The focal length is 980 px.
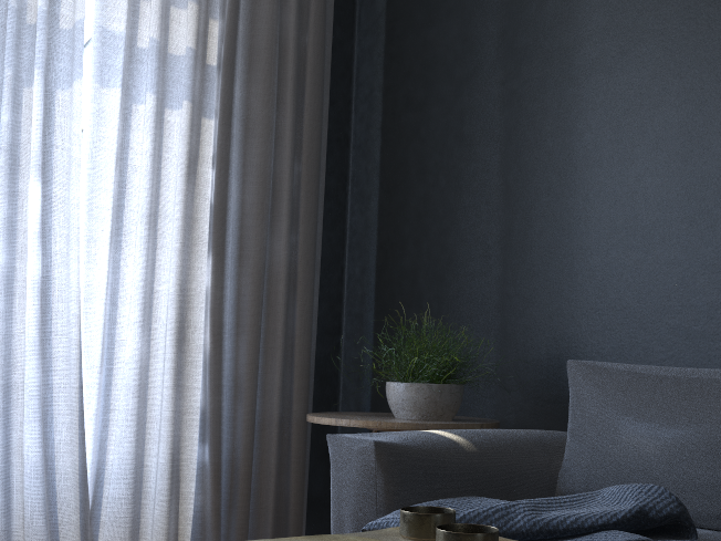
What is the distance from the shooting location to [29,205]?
9.88 ft

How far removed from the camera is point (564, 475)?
2.54 meters

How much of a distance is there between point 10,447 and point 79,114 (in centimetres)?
104

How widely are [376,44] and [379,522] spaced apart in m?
2.33

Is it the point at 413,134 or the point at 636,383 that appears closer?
the point at 636,383

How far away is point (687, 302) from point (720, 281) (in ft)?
0.38

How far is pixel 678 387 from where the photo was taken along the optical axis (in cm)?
233

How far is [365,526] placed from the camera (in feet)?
7.00

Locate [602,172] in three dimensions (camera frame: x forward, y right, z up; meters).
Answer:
(2.98, 0.74, 0.30)

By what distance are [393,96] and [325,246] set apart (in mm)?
646

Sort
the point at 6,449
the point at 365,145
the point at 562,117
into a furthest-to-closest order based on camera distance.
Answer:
the point at 365,145 > the point at 562,117 > the point at 6,449

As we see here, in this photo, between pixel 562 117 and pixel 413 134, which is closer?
pixel 562 117

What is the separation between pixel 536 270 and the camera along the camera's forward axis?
315 cm

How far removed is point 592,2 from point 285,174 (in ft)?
3.98

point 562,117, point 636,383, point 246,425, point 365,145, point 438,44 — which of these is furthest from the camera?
point 365,145

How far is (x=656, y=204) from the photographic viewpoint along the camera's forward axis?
281 cm

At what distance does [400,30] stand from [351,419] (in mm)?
1727

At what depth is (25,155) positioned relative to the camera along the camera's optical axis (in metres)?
2.94

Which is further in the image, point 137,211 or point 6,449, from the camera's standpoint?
point 137,211

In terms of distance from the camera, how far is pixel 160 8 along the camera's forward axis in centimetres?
332

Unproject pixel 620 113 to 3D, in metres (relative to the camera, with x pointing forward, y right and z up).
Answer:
(2.94, 0.79, 0.48)

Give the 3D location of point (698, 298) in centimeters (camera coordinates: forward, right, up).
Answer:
(267, 93, -8)

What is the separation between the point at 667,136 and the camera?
280cm
